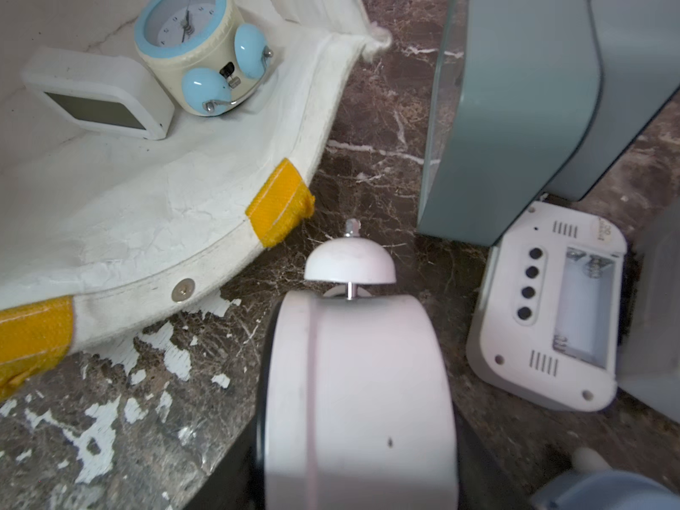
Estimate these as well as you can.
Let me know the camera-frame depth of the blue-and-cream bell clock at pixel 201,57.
0.211 m

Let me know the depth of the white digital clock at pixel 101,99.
0.223 m

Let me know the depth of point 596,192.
0.176 m

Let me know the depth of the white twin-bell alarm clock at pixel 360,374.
0.078 m

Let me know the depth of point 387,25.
0.279 m

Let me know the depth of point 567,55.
0.088 m

